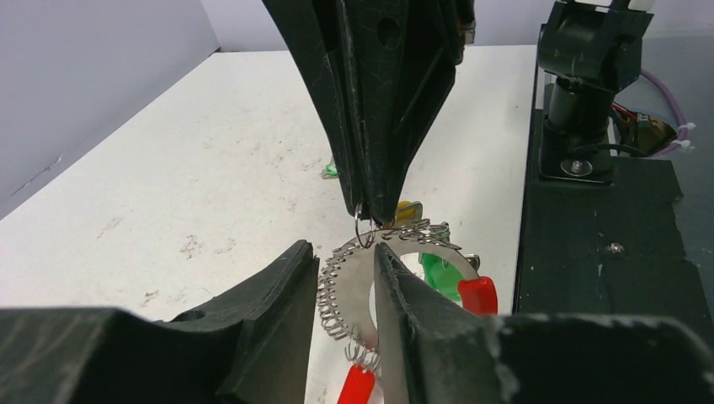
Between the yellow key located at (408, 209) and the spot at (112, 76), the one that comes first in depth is the yellow key located at (408, 209).
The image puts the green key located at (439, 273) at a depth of 0.178 m.
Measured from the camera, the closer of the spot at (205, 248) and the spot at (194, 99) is the spot at (205, 248).
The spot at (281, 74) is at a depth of 0.720 m.
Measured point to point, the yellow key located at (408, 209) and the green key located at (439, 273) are 0.035 m apart.
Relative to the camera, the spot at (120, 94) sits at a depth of 0.722 m.
